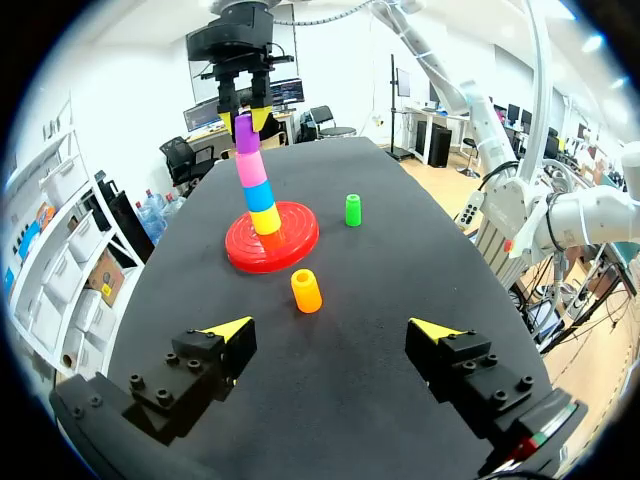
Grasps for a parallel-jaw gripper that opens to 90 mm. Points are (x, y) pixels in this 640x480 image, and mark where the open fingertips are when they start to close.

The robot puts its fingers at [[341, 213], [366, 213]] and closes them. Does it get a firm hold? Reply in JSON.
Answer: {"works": true}

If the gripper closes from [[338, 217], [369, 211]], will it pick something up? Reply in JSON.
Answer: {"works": true}

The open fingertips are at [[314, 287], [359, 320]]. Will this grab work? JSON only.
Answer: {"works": false, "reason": "finger_hits_object"}

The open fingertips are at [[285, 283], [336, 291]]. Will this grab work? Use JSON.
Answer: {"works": true}

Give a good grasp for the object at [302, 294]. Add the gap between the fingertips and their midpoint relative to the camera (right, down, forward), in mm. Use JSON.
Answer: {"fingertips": [[287, 300], [327, 289]], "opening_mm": 50, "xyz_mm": [-27, 62, 251]}

